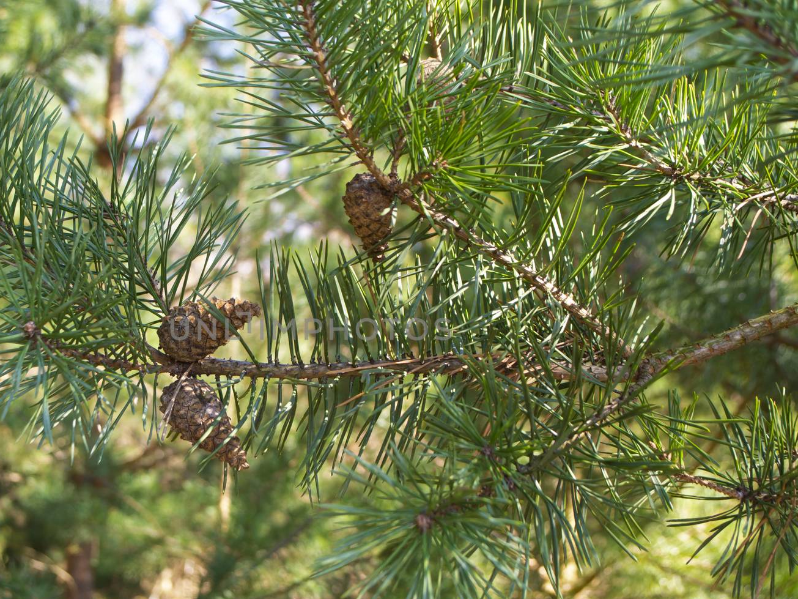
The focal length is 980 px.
From the viewpoint of this photo, the small pine cone located at x=202, y=327 is 39.3 cm away.
The distance from the camera to the pine branch located at x=305, y=369 is 41.0 cm.
The 3D distance between the small pine cone located at x=202, y=327 and the pine branch located at x=305, y=369 comes to 4.8 cm.
Straight-line distance, pixel x=384, y=61 to pixel x=786, y=511: 24.1 cm.
